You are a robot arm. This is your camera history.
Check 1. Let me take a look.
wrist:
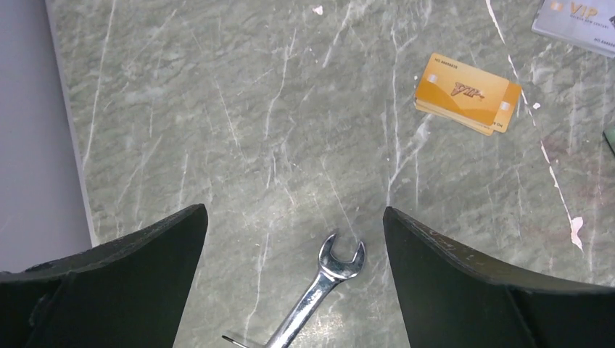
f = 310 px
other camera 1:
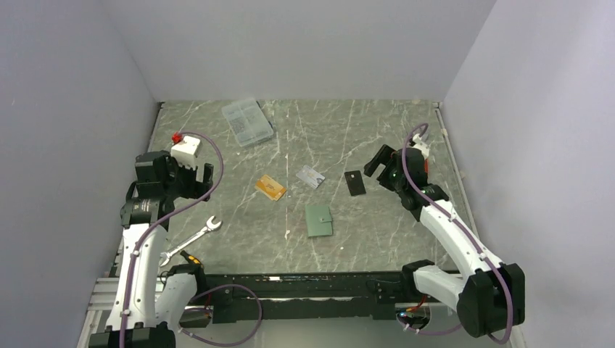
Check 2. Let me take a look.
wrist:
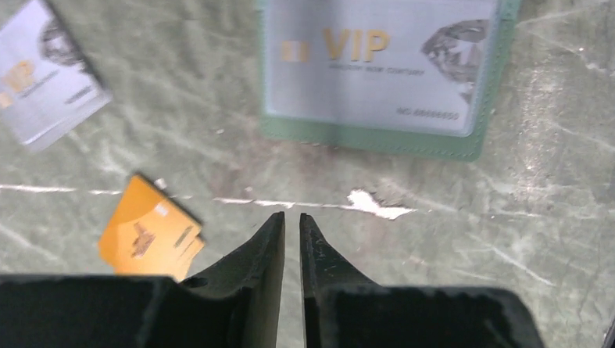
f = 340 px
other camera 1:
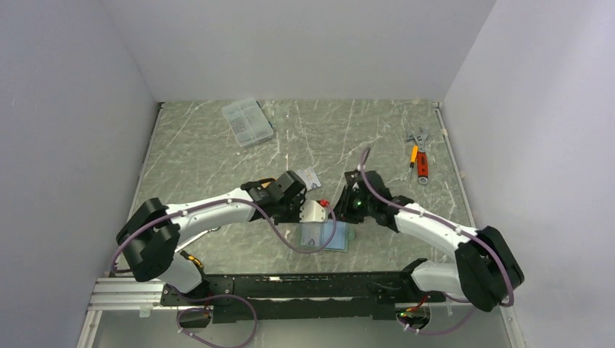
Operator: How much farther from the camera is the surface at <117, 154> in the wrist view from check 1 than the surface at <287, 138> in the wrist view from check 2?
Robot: 0.195 meters
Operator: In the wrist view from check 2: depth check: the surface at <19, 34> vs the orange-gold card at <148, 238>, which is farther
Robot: the orange-gold card at <148, 238>
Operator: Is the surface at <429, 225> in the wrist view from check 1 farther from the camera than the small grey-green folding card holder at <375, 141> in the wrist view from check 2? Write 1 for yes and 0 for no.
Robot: 1
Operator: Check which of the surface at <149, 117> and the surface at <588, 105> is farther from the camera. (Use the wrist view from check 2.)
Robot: the surface at <149, 117>
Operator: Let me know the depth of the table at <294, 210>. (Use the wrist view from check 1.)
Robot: 0.343 meters
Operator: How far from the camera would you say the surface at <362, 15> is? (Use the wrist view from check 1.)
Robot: 0.355 meters
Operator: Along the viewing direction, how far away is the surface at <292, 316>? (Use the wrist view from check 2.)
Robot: 0.233 meters
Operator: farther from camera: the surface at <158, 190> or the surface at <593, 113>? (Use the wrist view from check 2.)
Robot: the surface at <158, 190>
